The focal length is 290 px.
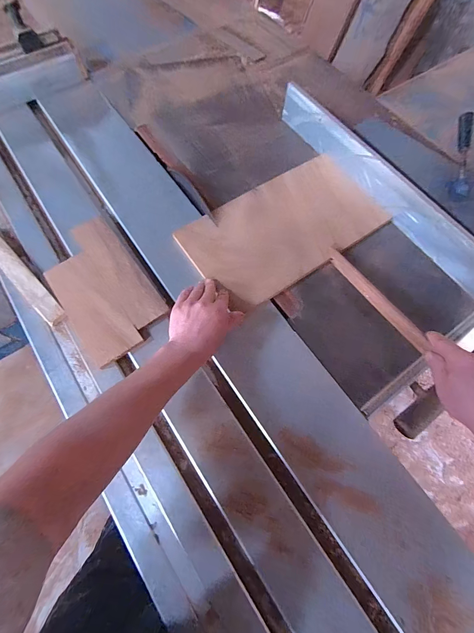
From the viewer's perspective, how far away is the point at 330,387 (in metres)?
0.459

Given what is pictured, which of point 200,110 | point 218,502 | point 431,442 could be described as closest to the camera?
point 218,502

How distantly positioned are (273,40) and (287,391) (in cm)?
92.2

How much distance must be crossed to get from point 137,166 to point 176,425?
536 mm

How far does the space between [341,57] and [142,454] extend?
2.232 meters

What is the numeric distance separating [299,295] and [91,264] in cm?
37.6

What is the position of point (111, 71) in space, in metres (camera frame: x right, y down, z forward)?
(-0.311, -0.604, 0.719)

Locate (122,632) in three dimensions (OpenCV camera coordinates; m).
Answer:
(-0.156, 0.432, 0.399)

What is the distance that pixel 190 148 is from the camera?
641mm

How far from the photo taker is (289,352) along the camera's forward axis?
1.572 feet

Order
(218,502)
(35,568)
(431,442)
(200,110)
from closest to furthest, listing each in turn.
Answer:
1. (35,568)
2. (218,502)
3. (200,110)
4. (431,442)

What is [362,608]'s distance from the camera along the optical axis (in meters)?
0.366

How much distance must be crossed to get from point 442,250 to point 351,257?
0.525 feet

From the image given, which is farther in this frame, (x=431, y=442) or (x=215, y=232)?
(x=431, y=442)

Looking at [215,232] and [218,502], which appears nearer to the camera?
[218,502]

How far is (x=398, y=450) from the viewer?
1.194m

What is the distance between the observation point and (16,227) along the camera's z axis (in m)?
0.562

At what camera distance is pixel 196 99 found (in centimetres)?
69.5

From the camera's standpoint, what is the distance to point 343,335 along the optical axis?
1.607ft

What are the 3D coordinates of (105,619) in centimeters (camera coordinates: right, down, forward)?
(-19.1, 44.0, 42.4)

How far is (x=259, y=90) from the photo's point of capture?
720 millimetres

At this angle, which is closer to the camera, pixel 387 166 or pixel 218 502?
pixel 218 502

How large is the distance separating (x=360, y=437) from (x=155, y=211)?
0.542 m
